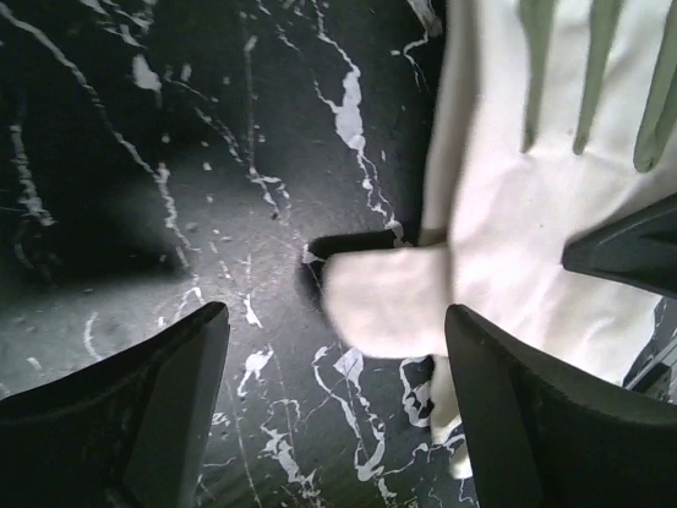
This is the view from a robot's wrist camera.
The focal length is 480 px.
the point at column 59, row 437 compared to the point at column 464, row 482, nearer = The point at column 59, row 437
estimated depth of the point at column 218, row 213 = 6 inches
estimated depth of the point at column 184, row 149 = 6 inches
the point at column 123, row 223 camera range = 6 inches
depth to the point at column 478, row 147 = 7 inches
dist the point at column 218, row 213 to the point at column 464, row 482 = 11 inches
